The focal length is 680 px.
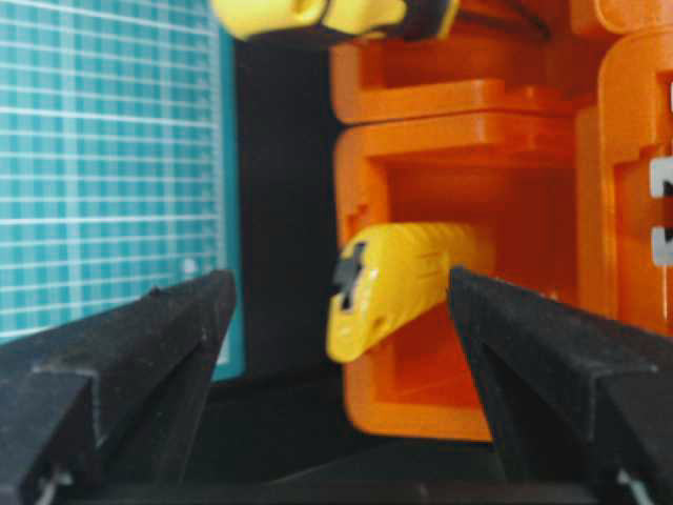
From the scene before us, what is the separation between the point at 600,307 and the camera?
0.562ft

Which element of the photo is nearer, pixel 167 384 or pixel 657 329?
pixel 167 384

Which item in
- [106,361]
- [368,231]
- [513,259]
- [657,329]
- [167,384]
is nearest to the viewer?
[106,361]

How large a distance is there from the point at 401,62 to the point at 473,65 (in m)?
0.054

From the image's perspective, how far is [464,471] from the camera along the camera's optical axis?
0.417 metres

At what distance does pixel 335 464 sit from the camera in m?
0.387

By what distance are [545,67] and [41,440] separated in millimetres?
315

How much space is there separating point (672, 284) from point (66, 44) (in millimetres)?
273

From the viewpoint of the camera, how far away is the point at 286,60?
38.9cm

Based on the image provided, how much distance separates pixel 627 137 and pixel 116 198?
24.0 centimetres

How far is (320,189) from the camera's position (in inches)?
16.02

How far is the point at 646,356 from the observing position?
96 millimetres

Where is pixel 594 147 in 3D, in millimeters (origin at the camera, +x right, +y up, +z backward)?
(70, 31, -183)

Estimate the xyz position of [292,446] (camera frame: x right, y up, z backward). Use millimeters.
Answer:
(-22, -104, -386)

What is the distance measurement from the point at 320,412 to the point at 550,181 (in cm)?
18.2

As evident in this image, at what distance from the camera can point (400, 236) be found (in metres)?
0.221

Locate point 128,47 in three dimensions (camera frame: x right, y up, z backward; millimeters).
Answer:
(-98, 104, -330)

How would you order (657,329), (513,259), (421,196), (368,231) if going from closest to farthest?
(657,329) → (368,231) → (421,196) → (513,259)

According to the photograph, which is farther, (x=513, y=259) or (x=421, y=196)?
(x=513, y=259)

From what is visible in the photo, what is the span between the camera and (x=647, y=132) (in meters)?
0.156

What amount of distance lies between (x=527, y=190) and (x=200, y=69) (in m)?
0.177

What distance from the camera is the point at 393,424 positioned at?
23.5cm
